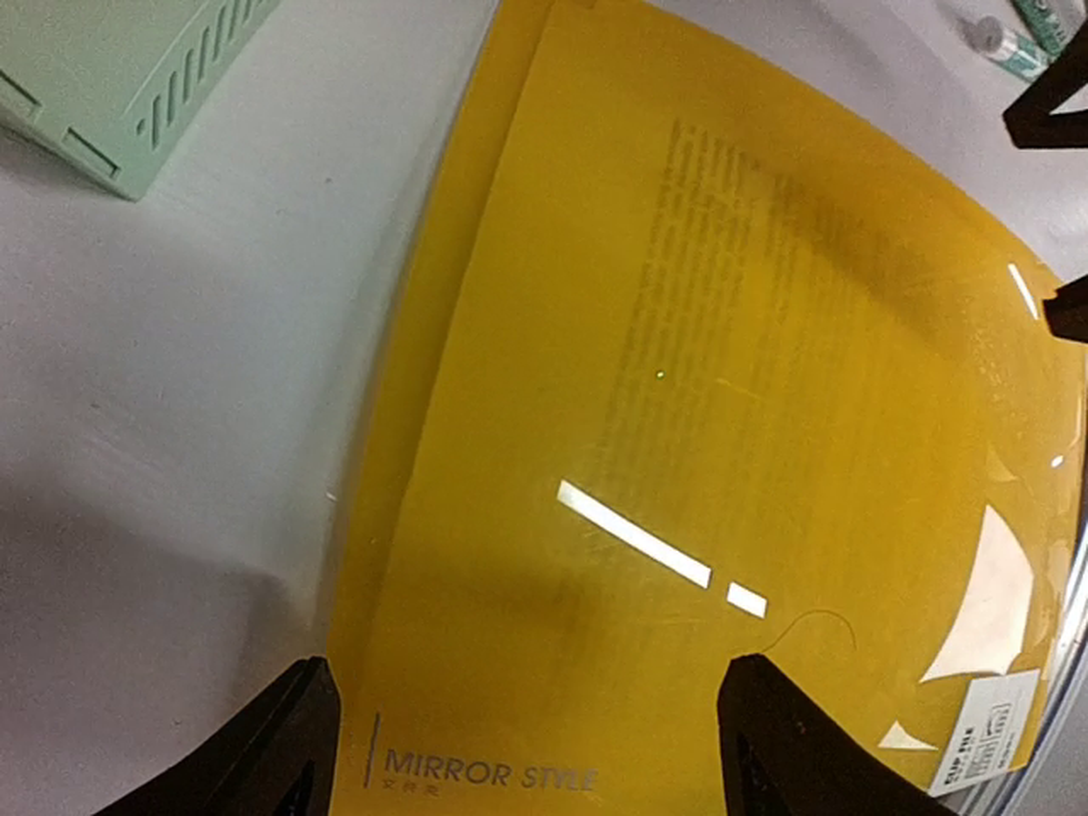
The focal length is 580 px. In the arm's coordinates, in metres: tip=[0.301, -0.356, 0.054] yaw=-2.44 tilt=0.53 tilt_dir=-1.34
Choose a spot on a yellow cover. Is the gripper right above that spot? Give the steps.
Yellow cover: at (742, 332)
Spot straight below the gripper: (486, 624)
Error right in the image ≈ 0.068 m
Error up in the image ≈ 0.071 m
Image right, in the arm's axes = (cos(yaw), sin(yaw)) = (cos(-2.44), sin(-2.44)) = (-0.764, -0.645)
Image up, in the arm's axes = (-sin(yaw), cos(yaw)) = (0.645, -0.764)
Move = error right × image right + error up × image up = 0.068 × (-0.764, -0.645) + 0.071 × (0.645, -0.764) = (-0.006, -0.098) m
Target = tip + move = (0.301, -0.356) + (-0.006, -0.098) = (0.295, -0.454) m
Length of the move = √((-0.006)² + (-0.098)²) = 0.098 m
Lined up (within 0.02 m)? 0.098 ≥ 0.02, so no
